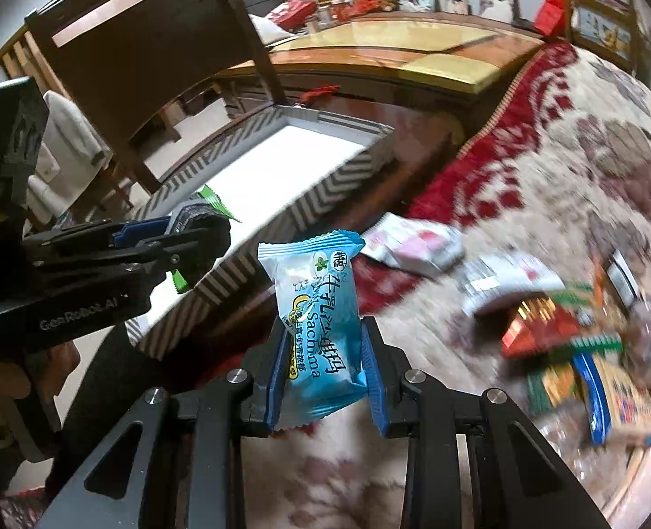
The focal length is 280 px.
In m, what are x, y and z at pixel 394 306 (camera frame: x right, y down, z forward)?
(0.052, 0.032, 0.202)

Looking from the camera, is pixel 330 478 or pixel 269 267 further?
pixel 330 478

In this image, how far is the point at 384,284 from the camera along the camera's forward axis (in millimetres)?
213

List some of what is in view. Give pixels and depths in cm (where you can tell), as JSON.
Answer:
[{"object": "floral blanket", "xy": [573, 155]}, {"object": "chevron-striped cardboard box", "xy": [327, 182], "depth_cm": 23.6}, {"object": "light-blue plastic Sachima wrapper", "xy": [322, 325], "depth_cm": 10.0}]

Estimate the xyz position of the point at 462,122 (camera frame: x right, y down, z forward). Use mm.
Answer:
(272, -280, 444)

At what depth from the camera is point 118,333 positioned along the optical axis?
22.2cm

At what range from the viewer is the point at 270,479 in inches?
5.85

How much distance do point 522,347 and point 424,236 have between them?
0.12 meters

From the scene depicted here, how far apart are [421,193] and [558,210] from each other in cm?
15.4

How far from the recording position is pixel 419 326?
186 millimetres

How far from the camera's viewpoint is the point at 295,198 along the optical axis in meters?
0.22

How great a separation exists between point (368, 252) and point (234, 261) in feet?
0.35

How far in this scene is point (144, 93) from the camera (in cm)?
33.2

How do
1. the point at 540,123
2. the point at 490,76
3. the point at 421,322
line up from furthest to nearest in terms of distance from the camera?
1. the point at 490,76
2. the point at 540,123
3. the point at 421,322

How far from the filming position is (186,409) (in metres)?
0.07

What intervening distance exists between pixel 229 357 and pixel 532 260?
24.5 cm

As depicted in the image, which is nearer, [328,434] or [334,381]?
[334,381]

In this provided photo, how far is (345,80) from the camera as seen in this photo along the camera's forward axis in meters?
0.58
